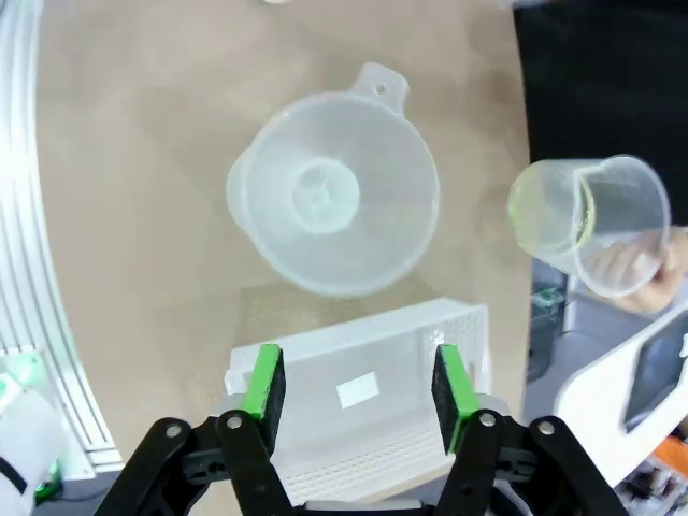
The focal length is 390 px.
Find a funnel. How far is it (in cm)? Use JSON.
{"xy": [333, 210], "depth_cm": 24.0}
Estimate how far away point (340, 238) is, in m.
0.236
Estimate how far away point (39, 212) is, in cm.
40.1
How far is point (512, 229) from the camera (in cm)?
49.9
